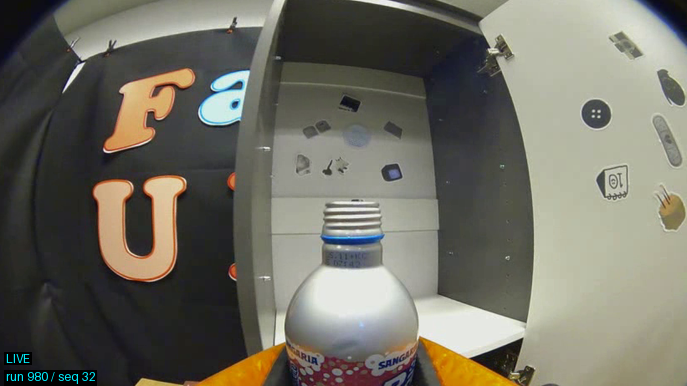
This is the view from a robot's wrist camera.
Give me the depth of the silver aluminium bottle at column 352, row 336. 85 mm
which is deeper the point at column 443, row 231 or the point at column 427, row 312 the point at column 443, row 231
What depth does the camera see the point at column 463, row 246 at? 454 mm
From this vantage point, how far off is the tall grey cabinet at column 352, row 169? 525 mm
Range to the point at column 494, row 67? 358 mm
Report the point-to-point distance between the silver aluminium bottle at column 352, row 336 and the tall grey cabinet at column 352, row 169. 455 mm
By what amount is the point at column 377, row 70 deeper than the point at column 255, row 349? 398 mm
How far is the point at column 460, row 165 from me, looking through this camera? 476 mm
